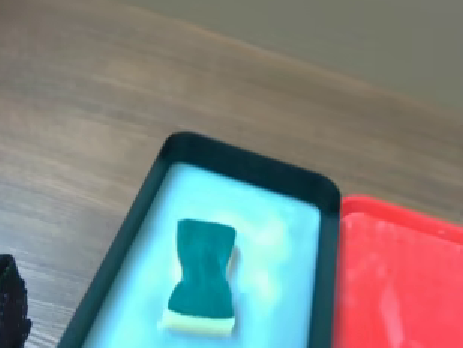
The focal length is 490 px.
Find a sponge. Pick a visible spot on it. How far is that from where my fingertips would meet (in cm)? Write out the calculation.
Where the fingertips would meet: pixel (263, 280), depth ≈ 9.5 cm
Sponge: pixel (200, 311), depth ≈ 37.3 cm
Ahead = object depth - fingertip depth = 37.3 - 9.5 = 27.8 cm
Right of the fingertips ≈ -5.2 cm
Down from the fingertips ≈ 12.3 cm
Straight-line distance = √(ahead² + right² + down²) = √(27.8² + (-5.2)² + 12.3²) = 30.8 cm
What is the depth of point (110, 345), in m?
0.36
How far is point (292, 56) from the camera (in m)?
0.76
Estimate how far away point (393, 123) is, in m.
0.69
